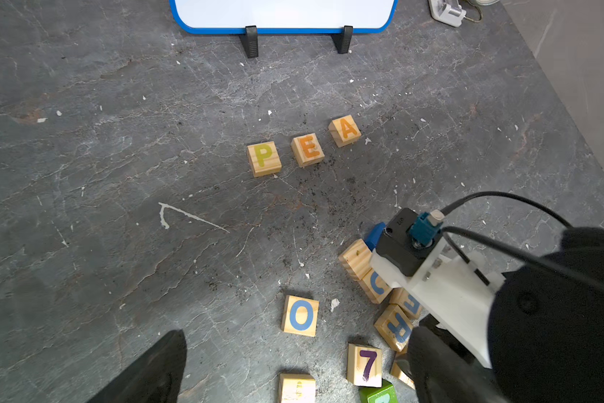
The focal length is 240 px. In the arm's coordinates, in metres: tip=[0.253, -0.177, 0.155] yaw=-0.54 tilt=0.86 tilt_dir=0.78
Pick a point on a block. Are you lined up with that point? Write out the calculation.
Block: pixel (344, 130)
Spot straight below the gripper: (255, 322)
Offset right in the image ≈ 0.097 m
Offset up in the image ≈ 0.202 m
Image right, in the arm's axes = (cos(yaw), sin(yaw)) = (cos(-0.54), sin(-0.54)) = (0.858, -0.514)
Image up, in the arm's axes = (-sin(yaw), cos(yaw)) = (0.514, 0.858)
Move = offset right * image right + offset up * image up = 0.097 * (0.858, -0.514) + 0.202 * (0.514, 0.858) = (0.187, 0.123) m
New position = tip + move = (0.253, -0.177) + (0.187, 0.123) = (0.440, -0.054) m
Length of the move = sqrt(0.187^2 + 0.123^2) = 0.224 m
Lined up (within 0.02 m)? 0.224 >= 0.02, so no
